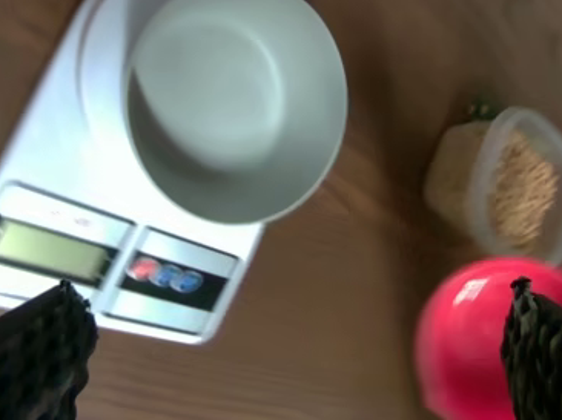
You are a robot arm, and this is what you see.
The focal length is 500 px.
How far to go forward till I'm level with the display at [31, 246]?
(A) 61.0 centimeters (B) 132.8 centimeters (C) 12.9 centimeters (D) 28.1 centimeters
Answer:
C
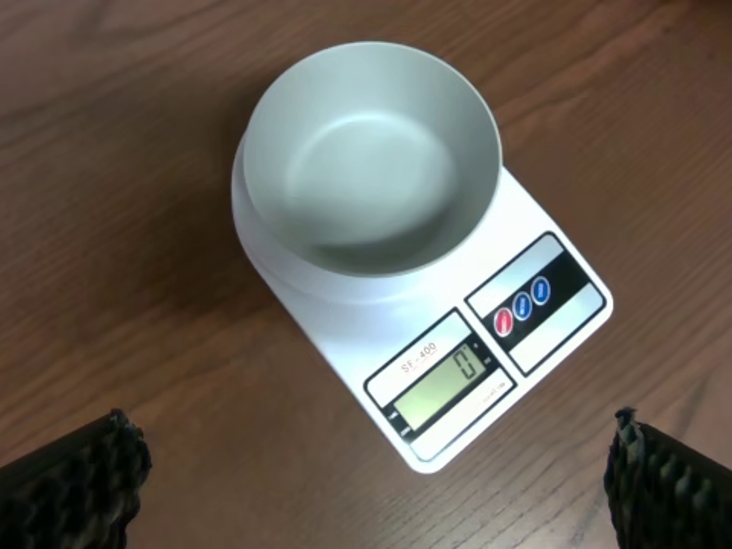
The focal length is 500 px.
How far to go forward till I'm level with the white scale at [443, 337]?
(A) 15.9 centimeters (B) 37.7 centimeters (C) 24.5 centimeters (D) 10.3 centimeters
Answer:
A
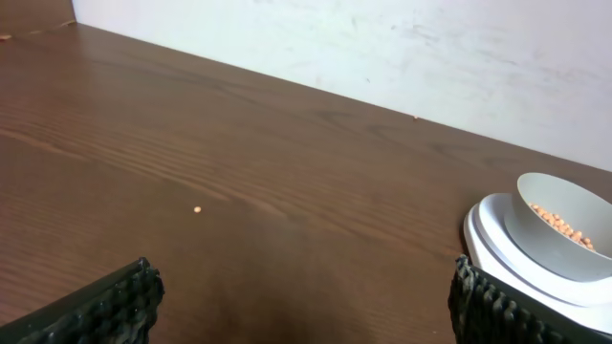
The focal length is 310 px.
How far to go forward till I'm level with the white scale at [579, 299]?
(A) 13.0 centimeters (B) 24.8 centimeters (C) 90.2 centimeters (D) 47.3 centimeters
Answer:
A
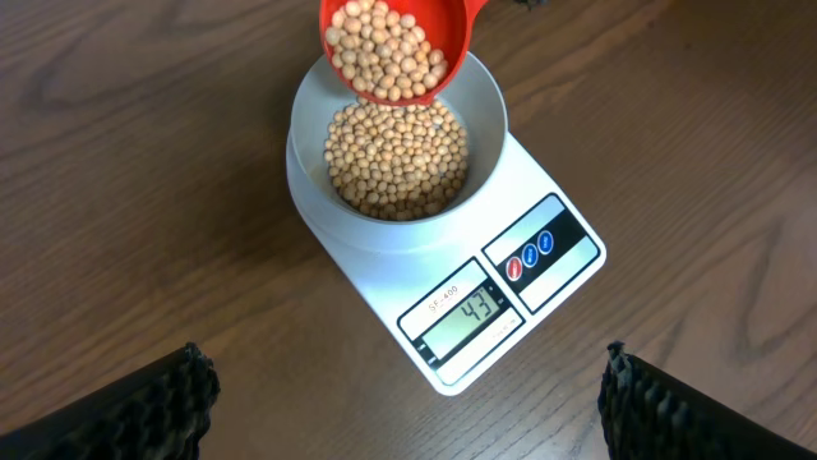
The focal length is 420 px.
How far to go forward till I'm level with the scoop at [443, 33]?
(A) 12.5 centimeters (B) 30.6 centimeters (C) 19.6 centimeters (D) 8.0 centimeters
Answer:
A
